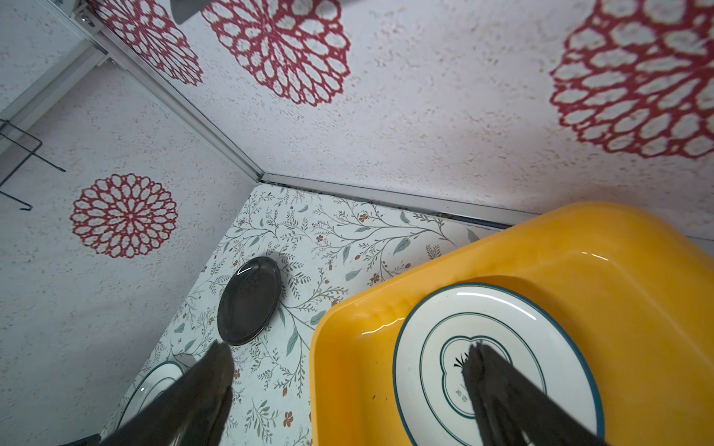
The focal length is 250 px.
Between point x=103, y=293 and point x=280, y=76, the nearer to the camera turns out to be point x=280, y=76.
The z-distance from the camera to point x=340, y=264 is 42 cm.
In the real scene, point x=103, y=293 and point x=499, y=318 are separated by 72 cm, point to point.
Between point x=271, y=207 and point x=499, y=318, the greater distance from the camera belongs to point x=271, y=207.
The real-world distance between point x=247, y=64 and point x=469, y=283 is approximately 41 cm.
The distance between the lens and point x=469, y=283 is 29 cm.
